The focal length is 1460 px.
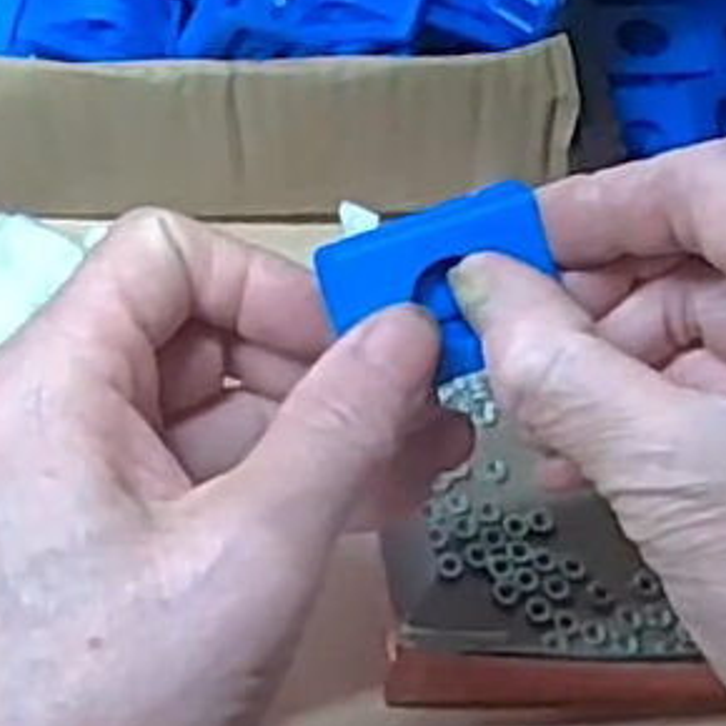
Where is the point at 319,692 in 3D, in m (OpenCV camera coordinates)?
(-0.011, 0.083, 0.378)

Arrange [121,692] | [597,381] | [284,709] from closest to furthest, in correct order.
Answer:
[121,692] < [597,381] < [284,709]

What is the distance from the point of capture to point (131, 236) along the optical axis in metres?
0.280

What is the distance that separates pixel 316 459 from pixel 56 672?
5.7 centimetres

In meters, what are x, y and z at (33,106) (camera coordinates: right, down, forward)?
(-0.095, -0.074, 0.415)

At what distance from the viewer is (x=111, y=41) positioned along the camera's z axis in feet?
1.353

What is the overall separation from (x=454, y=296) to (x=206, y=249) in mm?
50

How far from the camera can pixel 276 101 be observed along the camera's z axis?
1.367 feet

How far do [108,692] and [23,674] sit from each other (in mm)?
14

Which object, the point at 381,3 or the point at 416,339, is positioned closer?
the point at 416,339

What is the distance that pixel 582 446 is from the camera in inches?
10.21

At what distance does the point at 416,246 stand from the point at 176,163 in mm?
166

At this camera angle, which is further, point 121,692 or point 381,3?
point 381,3

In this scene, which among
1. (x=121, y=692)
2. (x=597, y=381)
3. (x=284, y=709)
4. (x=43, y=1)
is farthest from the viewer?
(x=43, y=1)

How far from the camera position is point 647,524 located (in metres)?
0.253

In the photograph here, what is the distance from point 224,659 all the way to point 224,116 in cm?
21.7

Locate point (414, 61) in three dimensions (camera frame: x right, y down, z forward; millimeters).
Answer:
(15, -86, 413)

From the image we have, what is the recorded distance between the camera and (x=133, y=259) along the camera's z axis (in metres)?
0.277

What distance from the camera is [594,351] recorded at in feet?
0.862

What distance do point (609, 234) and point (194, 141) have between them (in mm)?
182

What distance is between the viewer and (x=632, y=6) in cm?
49.6

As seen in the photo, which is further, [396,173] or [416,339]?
[396,173]

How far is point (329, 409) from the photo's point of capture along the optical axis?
0.270 m
